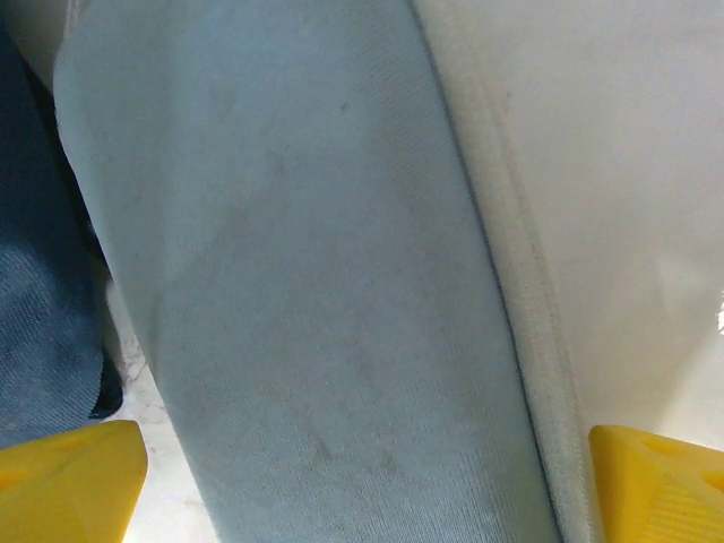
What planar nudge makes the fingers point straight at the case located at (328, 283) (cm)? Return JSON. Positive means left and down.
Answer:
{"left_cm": 1, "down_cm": -3}
